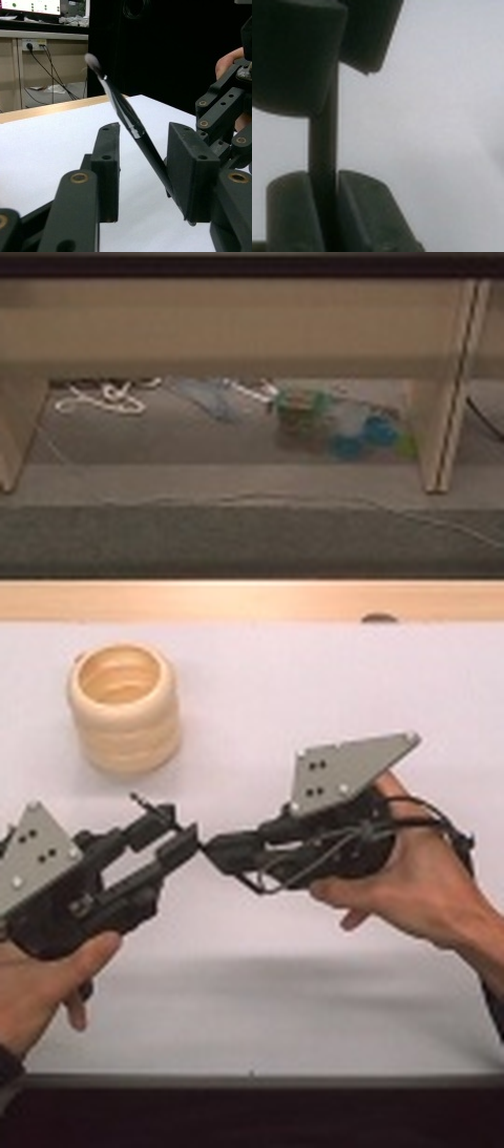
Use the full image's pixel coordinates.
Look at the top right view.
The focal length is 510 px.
Of the point at (502, 155) and the point at (414, 76), the one sitting further away is the point at (414, 76).
The distance from the camera to the point at (474, 246) is 10.3 in.
The distance separating the point at (495, 115) and the point at (474, 246) is roughly 4.5 in.
Comparing the point at (495, 115) with the point at (486, 213), the object at greater depth is the point at (495, 115).
